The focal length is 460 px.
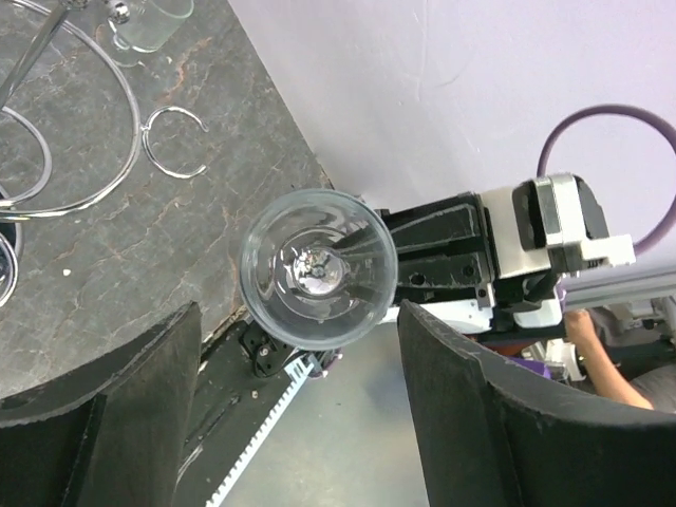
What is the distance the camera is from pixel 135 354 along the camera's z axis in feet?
0.31

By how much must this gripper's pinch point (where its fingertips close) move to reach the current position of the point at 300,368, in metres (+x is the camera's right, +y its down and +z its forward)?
(-0.041, 0.142, 0.490)

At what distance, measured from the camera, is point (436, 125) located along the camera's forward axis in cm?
74.1

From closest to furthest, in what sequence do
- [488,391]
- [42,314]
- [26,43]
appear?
[488,391] < [42,314] < [26,43]

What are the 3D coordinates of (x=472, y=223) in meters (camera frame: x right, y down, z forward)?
(0.085, -0.019, 0.297)

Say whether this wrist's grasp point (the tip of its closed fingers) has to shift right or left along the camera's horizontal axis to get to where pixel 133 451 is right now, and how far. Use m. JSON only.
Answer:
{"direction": "left", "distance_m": 0.026}

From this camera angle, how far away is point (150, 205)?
1.703 feet

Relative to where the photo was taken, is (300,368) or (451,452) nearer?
(451,452)

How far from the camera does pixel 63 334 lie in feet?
1.35

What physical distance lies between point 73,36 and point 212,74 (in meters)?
0.20

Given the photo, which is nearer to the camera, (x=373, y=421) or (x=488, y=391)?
(x=488, y=391)

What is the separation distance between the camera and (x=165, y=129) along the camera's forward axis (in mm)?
562

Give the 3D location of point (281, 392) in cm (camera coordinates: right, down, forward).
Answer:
(-7.6, 18.4, 59.9)

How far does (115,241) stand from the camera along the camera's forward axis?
47.6cm

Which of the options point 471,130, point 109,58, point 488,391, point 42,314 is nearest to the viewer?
point 488,391

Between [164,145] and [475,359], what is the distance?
542mm

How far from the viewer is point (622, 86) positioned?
616mm

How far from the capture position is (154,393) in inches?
3.77

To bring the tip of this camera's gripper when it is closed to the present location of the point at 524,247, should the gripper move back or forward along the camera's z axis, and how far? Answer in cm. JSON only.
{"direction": "forward", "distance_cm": 14.5}

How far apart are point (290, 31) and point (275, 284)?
0.66 meters

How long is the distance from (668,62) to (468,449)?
2.238 feet

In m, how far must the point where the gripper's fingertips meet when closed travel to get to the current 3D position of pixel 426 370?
0.05

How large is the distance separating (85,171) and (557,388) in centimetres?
50.5

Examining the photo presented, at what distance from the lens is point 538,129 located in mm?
684

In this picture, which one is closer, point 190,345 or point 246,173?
point 190,345

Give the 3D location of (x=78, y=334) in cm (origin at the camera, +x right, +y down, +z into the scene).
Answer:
(-25.1, 7.8, 42.4)

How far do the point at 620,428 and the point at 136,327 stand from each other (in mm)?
492
